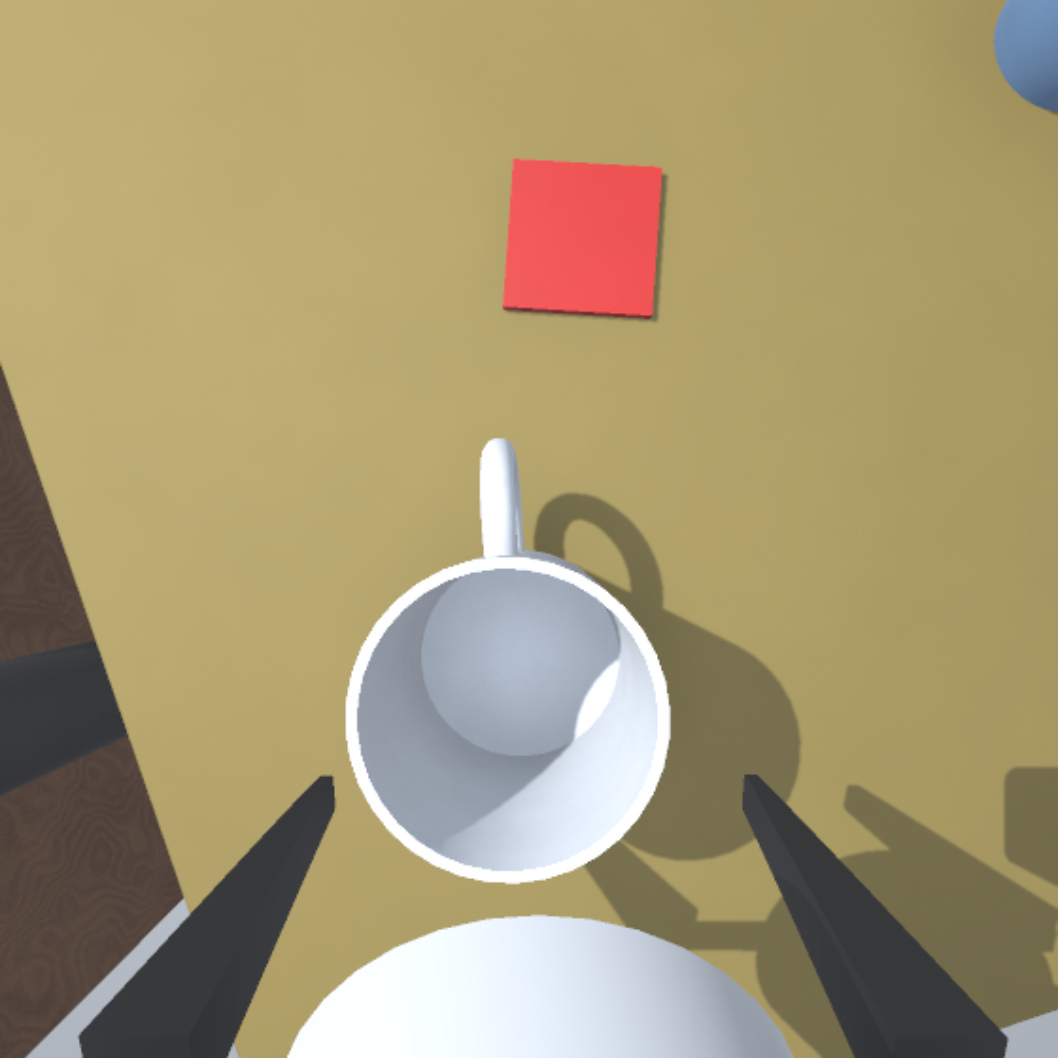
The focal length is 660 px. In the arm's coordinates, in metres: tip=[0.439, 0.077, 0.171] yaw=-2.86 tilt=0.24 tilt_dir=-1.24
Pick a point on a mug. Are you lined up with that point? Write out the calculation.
Mug: pixel (507, 707)
Going straight down, the gripper lands at: (540, 707)
Error right in the image ≈ -0.013 m
Error up in the image ≈ -0.001 m
Image right, in the arm's axes = (cos(yaw), sin(yaw)) = (cos(-2.86), sin(-2.86)) = (-0.961, -0.278)
Image up, in the arm's axes = (-sin(yaw), cos(yaw)) = (0.278, -0.961)
Move = error right × image right + error up × image up = -0.013 × (-0.961, -0.278) + (-0.001) × (0.278, -0.961) = (0.012, 0.005) m
Target = tip + move = (0.439, 0.077) + (0.012, 0.005) = (0.451, 0.082) m
Length of the move = √(0.012² + 0.005²) = 0.013 m
Lined up (within 0.02 m)? 0.013 < 0.02, so yes
